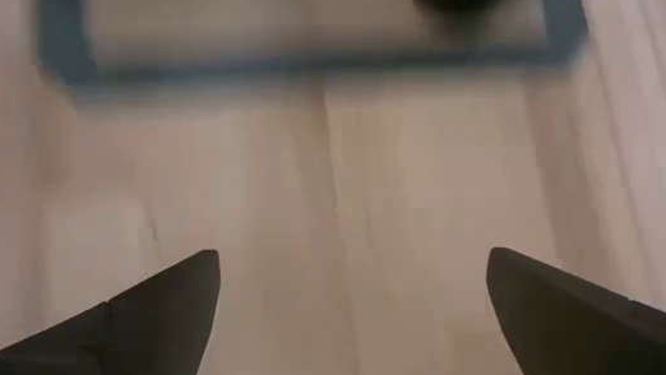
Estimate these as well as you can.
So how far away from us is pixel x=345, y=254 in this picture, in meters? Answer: Roughly 0.197 meters
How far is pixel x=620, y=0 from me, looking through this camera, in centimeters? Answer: Roughly 25.1 centimeters
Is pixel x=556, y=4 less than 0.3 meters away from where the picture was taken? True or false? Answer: True
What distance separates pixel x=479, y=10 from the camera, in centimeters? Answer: Roughly 23.4 centimeters
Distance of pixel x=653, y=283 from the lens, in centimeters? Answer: Roughly 21.9 centimeters
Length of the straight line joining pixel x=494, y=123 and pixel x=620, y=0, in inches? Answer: Roughly 4.7 inches
